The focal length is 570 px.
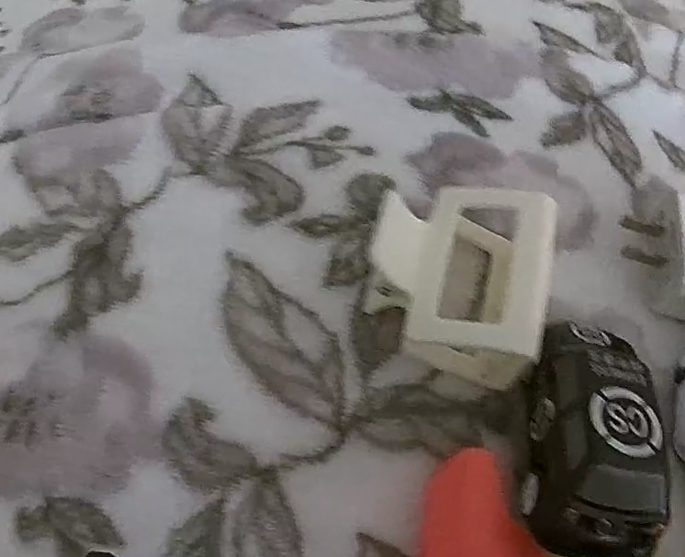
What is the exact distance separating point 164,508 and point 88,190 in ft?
0.372

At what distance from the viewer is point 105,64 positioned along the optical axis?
21.2cm

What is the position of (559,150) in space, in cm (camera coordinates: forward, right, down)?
(19.9, 8.0, -5.1)

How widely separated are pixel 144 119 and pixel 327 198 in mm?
79

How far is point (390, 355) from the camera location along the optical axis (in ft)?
0.523

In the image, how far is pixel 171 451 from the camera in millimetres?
145

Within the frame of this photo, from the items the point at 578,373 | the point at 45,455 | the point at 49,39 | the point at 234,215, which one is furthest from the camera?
the point at 49,39

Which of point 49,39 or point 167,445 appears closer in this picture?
point 167,445

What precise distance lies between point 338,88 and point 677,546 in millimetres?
194

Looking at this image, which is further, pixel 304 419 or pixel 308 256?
pixel 308 256

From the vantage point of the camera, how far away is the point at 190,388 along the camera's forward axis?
0.503 ft

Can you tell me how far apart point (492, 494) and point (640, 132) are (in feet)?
0.547

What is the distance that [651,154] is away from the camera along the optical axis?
202 mm

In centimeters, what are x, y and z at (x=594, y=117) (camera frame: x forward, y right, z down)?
(20.8, 10.0, -7.0)

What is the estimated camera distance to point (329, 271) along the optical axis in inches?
6.75

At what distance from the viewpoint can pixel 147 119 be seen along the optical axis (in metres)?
0.200

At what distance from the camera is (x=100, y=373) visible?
155 mm

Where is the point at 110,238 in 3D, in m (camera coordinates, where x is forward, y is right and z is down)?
(0.176, -0.076, -0.016)

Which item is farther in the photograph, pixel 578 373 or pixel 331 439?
pixel 331 439

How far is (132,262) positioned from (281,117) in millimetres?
74

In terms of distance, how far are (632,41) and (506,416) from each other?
0.205 metres

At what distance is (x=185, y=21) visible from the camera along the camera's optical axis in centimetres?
23.3

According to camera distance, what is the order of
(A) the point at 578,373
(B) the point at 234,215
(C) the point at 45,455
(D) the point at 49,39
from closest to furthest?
1. (A) the point at 578,373
2. (C) the point at 45,455
3. (B) the point at 234,215
4. (D) the point at 49,39
